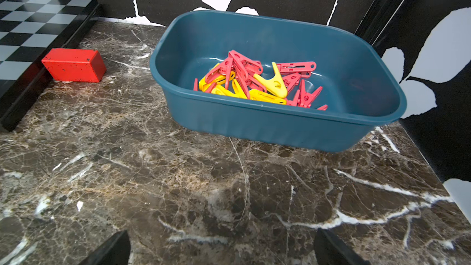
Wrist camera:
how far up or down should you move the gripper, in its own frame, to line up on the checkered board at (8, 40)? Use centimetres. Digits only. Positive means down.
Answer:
-8.0
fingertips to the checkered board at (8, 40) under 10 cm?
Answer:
No.
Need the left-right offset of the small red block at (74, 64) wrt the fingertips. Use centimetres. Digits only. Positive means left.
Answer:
18.3
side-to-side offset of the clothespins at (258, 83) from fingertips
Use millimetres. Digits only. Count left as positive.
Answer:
-52
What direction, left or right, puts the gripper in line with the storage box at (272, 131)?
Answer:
right
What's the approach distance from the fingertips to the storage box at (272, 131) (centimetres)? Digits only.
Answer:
11.0
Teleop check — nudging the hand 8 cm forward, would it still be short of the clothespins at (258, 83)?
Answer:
Yes.
